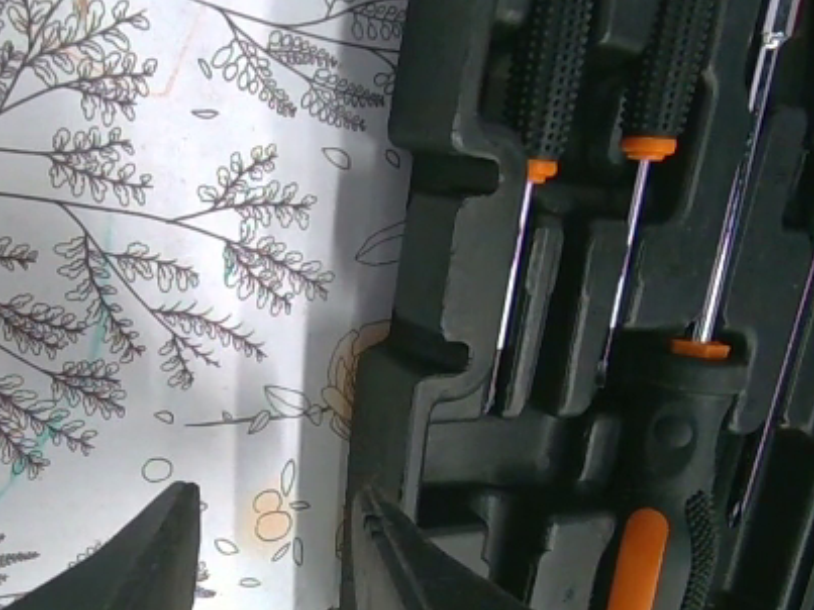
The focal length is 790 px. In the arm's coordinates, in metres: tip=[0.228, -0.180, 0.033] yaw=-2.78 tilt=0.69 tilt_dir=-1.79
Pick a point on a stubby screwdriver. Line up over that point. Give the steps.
Stubby screwdriver: pixel (550, 57)
Where the gripper would land: (226, 453)
Error right in the image ≈ 0.055 m
Error up in the image ≈ 0.080 m
Image right, in the arm's axes = (cos(yaw), sin(yaw)) = (cos(-2.78), sin(-2.78)) = (-0.935, -0.354)
Image up, in the arm's axes = (-sin(yaw), cos(yaw)) = (0.354, -0.935)
Move = error right × image right + error up × image up = 0.055 × (-0.935, -0.354) + 0.080 × (0.354, -0.935) = (-0.023, -0.094) m
Target = tip + move = (0.228, -0.180) + (-0.023, -0.094) = (0.205, -0.274) m
Length of the move = √((-0.023)² + (-0.094)²) = 0.097 m
Lined up to begin with (within 0.02 m)? 0.097 ≥ 0.02, so no
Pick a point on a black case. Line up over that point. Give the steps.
Black case: pixel (510, 489)
Where the gripper would land: (226, 453)
Error right in the image ≈ 0.068 m
Error up in the image ≈ -0.016 m
Image right, in the arm's axes = (cos(yaw), sin(yaw)) = (cos(-2.78), sin(-2.78)) = (-0.935, -0.354)
Image up, in the arm's axes = (-sin(yaw), cos(yaw)) = (0.354, -0.935)
Move = error right × image right + error up × image up = 0.068 × (-0.935, -0.354) + (-0.016) × (0.354, -0.935) = (-0.069, -0.009) m
Target = tip + move = (0.228, -0.180) + (-0.069, -0.009) = (0.159, -0.189) m
Length of the move = √((-0.069)² + (-0.009)²) = 0.070 m
Lined up to begin with (within 0.02 m)? 0.070 ≥ 0.02, so no
